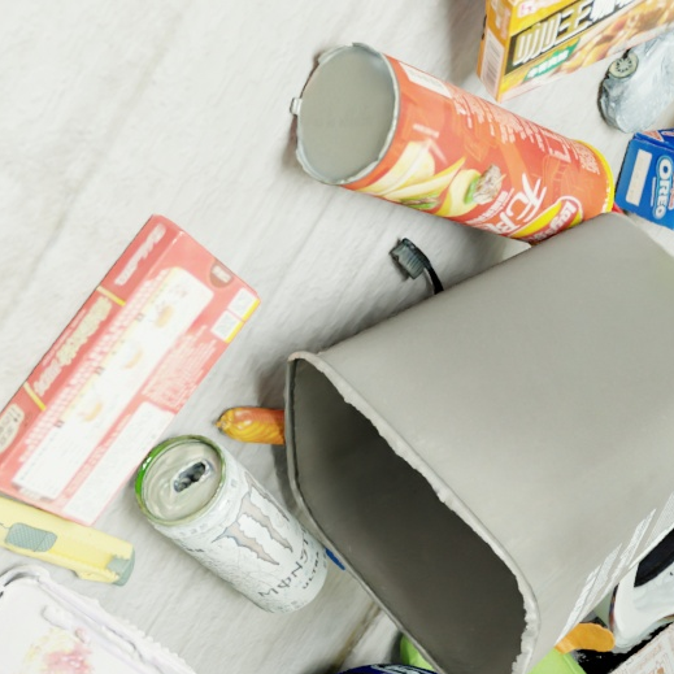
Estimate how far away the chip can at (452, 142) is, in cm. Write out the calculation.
Opposite edges: (306, 79), (610, 211)
True size across the view ≈ 18.3 cm
Size in pixels = √((610 - 306)² + (211 - 79)²) = 331 px
Focal length ≈ 1190 px
Depth = focal length · true size / size in pixels = 1190 · 18.3 / 331 = 65.8 cm
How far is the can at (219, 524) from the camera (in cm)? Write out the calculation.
Opposite edges: (153, 449), (307, 605)
True size across the view ≈ 12.9 cm
Size in pixels = √((307 - 153)² + (605 - 449)²) = 219 px
Depth = focal length · true size / size in pixels = 1190 · 12.9 / 219 = 70.1 cm
